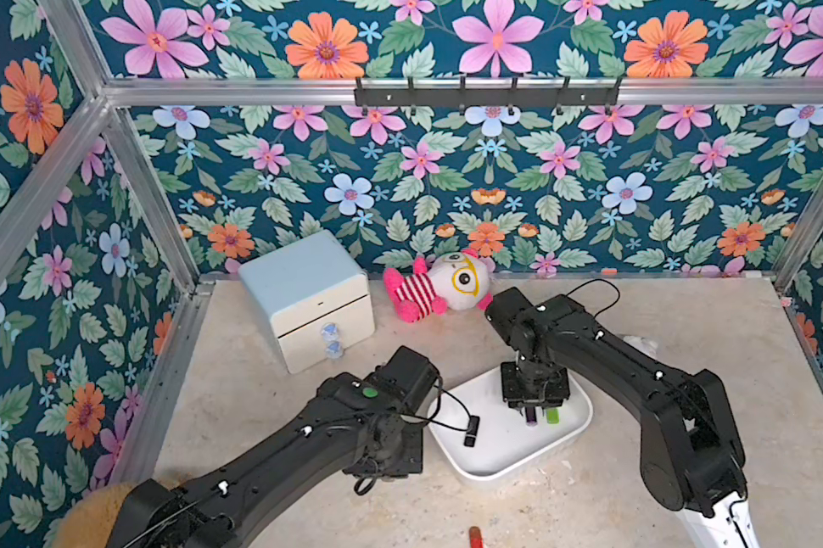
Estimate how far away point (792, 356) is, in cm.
112.1
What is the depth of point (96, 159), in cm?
98.8
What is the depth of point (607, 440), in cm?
100.4
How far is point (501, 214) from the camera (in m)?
1.16
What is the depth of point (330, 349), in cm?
107.4
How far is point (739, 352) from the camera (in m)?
1.12
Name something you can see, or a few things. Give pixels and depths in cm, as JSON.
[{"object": "red rounded usb drive", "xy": [475, 534], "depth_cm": 90.0}, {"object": "black hook rail", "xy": [562, 95], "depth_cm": 94.3}, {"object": "white mini drawer cabinet", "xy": [316, 300], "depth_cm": 100.7}]
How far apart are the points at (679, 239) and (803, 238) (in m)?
0.22
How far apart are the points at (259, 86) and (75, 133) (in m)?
0.27
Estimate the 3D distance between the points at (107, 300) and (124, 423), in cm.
21.3
